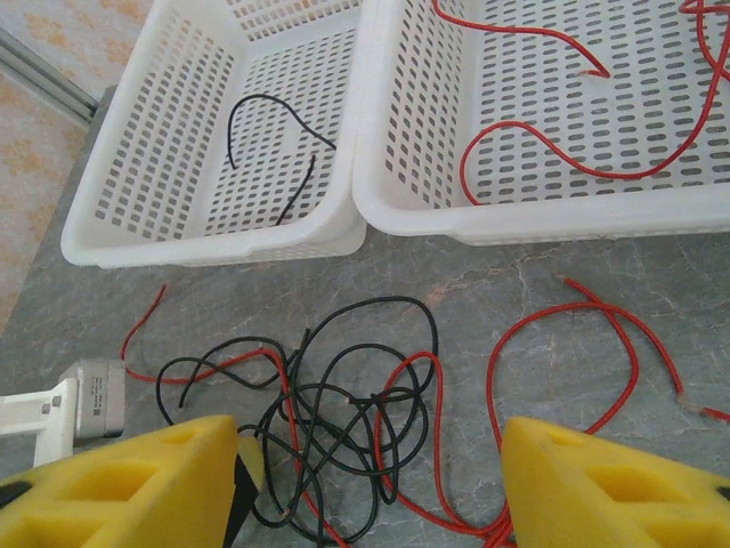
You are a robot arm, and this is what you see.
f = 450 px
**To get the white basket near <445, 80> straight ahead of the gripper, up or down in its camera view?**
Up, in the camera frame.

**Along the approach direction, how far is the white basket near <445, 80> past the fingertips?**
Looks like 30.0 centimetres.

**left or right of the jaws: the white basket near <445, 80>**
Right.

